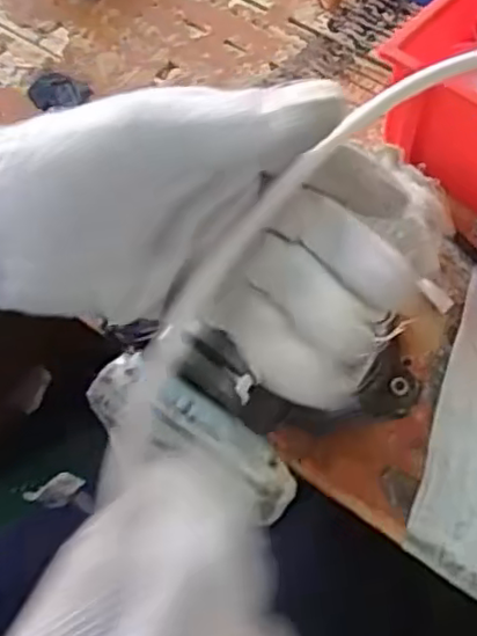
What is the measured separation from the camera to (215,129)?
226 millimetres

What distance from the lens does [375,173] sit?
0.982 feet

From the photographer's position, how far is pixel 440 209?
47.7 centimetres

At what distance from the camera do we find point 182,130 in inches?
8.99

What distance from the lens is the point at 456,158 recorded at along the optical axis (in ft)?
1.671

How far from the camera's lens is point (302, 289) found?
282 millimetres

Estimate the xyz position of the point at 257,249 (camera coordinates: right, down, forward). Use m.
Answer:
(0.008, -0.029, 0.288)

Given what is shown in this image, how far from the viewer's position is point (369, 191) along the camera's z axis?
11.81 inches

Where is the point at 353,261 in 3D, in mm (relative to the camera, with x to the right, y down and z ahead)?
(43, -22, 266)

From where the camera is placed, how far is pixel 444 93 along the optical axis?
0.462 meters

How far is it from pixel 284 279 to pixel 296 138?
0.071 m

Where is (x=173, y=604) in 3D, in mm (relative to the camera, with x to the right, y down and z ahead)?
(-15, 72, 208)

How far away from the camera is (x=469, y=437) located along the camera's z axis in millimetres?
472
